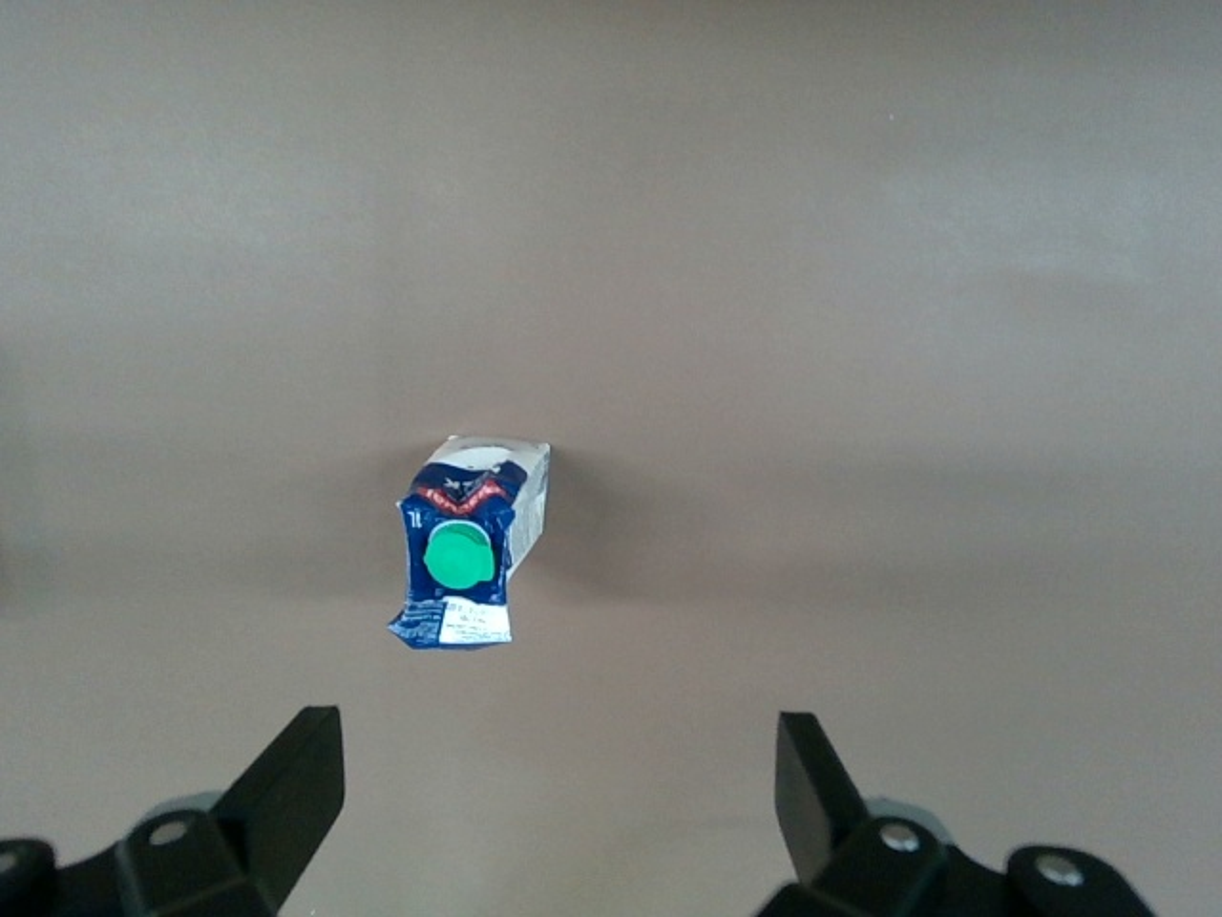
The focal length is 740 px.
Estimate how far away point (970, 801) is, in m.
0.623
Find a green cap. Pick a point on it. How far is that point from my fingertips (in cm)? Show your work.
Where the fingertips would meet: at (567, 730), depth ≈ 16.4 cm
Green cap: at (461, 562), depth ≈ 36.6 cm
Forward = object depth − fingertip depth = 36.6 − 16.4 = 20.2 cm
Right of the fingertips ≈ -6.6 cm
Down from the fingertips ≈ -1.0 cm
Straight-line distance = √(forward² + right² + down²) = √(20.2² + (-6.6)² + (-1.0)²) = 21.3 cm
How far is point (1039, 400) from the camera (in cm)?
55.3
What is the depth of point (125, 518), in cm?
55.3
